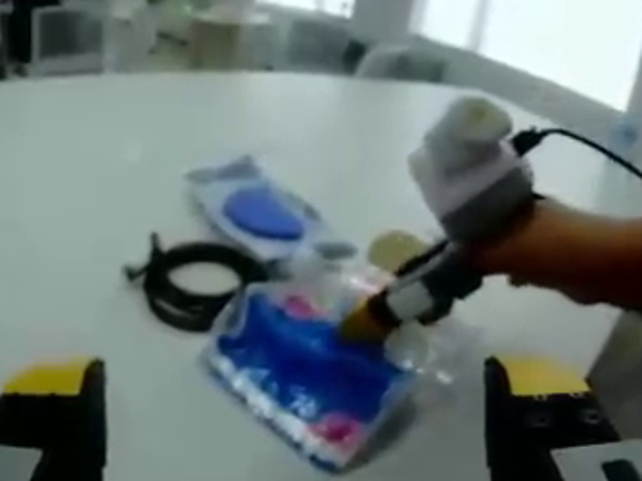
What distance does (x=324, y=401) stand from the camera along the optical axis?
26.4 cm

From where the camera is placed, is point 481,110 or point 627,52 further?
point 627,52

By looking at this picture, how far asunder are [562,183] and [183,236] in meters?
0.878

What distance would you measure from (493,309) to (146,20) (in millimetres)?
3329

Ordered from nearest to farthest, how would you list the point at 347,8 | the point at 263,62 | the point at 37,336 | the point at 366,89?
the point at 37,336, the point at 366,89, the point at 263,62, the point at 347,8

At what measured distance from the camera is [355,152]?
73.2 centimetres

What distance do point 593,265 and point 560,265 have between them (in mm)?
21

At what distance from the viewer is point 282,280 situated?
36.8cm

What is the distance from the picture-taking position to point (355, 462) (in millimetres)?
240

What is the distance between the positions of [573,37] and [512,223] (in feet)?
8.043

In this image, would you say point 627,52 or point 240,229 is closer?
point 240,229

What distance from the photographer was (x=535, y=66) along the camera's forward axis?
6.968 ft

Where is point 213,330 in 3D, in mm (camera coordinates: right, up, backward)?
(-78, -67, -288)

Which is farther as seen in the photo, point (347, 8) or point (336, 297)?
point (347, 8)

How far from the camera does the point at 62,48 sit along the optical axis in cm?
164.8

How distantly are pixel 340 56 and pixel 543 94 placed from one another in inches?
55.77

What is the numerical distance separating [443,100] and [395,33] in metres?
1.786

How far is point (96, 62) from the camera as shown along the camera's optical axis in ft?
6.059

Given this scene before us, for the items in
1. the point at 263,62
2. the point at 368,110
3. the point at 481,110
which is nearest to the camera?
the point at 481,110

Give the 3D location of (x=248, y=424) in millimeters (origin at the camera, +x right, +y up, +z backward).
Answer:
(-46, -125, -251)

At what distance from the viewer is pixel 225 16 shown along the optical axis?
119.59 inches

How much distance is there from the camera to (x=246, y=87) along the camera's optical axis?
1.021 metres

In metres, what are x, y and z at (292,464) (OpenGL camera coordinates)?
(-0.016, -0.144, -0.231)
